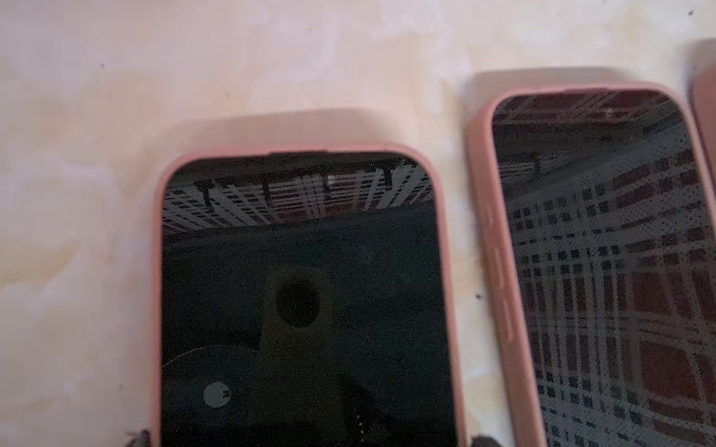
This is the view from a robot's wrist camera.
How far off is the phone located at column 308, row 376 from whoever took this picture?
98 mm.

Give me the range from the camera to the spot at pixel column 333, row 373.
99 mm.

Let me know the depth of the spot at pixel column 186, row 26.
115 mm.

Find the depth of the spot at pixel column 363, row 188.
110 mm.

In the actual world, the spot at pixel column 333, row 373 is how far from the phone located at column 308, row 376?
6 mm.

